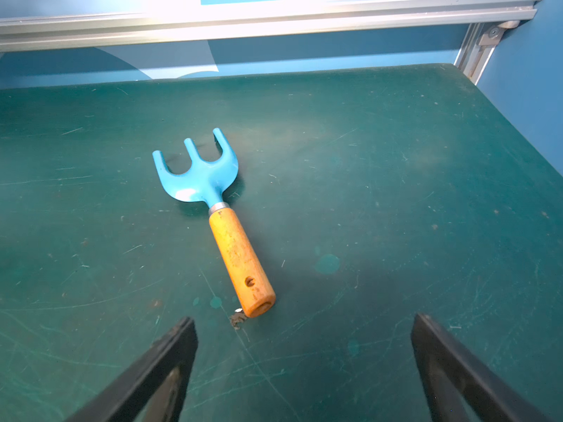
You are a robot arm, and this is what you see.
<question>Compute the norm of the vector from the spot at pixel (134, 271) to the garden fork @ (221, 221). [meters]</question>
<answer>~0.077 m.</answer>
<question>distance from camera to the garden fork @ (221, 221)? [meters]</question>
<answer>~0.194 m.</answer>
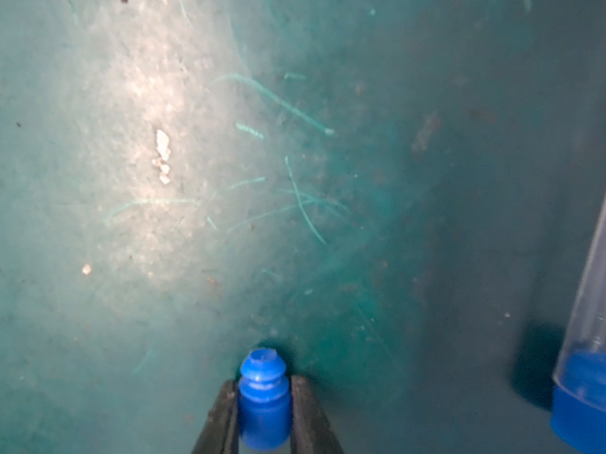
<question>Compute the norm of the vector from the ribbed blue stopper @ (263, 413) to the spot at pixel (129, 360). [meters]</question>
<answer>~0.046 m.</answer>
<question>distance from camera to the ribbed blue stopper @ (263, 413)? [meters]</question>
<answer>~0.085 m.</answer>
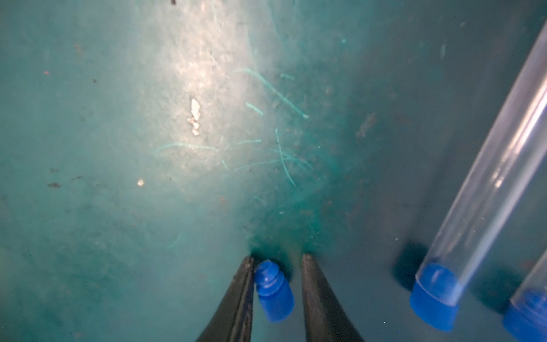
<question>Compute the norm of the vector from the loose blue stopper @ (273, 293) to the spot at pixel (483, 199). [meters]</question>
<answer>~0.099 m.</answer>
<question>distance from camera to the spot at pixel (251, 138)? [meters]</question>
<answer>~0.083 m.</answer>
